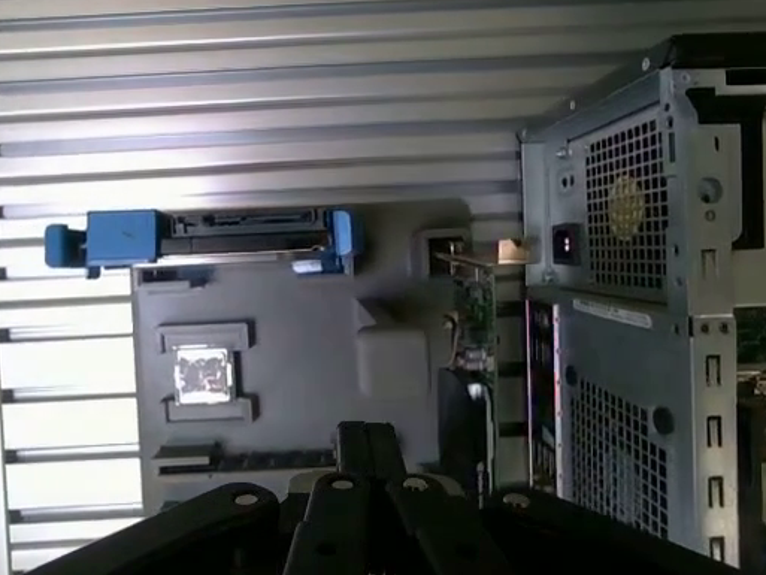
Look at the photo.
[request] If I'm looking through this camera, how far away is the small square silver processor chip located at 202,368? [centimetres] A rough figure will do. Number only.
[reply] 36
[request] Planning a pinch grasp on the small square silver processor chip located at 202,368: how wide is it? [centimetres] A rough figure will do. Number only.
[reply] 4
